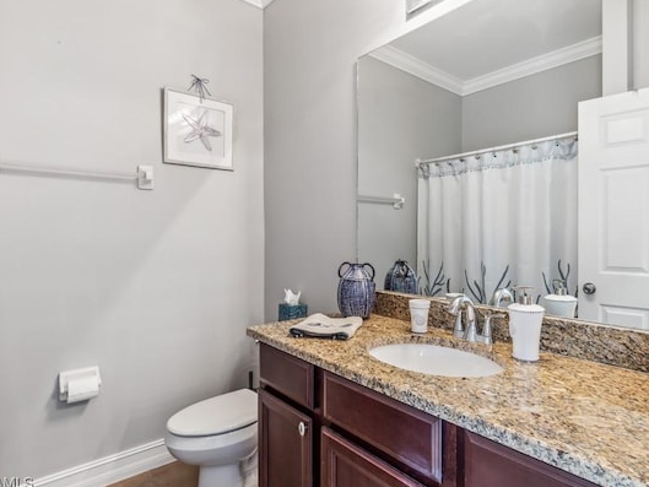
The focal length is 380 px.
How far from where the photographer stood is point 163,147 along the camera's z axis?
2.09m

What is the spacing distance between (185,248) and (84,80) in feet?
3.07

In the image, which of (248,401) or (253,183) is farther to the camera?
(253,183)

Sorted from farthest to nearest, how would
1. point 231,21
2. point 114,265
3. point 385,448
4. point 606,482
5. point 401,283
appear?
point 231,21, point 114,265, point 401,283, point 385,448, point 606,482

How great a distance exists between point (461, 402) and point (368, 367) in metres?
0.29

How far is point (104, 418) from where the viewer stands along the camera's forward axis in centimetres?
196

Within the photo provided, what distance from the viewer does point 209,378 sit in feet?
7.48

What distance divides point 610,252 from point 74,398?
2188 mm

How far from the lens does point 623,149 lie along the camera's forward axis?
3.28ft

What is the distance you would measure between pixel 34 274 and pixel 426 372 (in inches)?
68.0

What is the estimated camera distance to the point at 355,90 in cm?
182

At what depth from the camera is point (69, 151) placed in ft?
6.03

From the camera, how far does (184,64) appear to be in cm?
214

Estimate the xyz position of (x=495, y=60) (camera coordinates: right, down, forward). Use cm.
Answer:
(60, -64, 130)

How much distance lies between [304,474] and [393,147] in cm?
128

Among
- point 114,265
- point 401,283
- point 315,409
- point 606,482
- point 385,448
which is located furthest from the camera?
point 114,265

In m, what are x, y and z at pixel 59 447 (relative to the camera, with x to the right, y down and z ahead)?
(-1.22, 0.94, 1.85)

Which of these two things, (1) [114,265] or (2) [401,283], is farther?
(1) [114,265]

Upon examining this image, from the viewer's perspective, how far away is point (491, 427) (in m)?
0.70

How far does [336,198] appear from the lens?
1.93 metres

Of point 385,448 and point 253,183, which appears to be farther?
point 253,183

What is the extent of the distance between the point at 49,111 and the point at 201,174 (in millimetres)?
726

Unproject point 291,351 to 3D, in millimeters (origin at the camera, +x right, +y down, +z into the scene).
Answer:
(-104, 345, 1243)
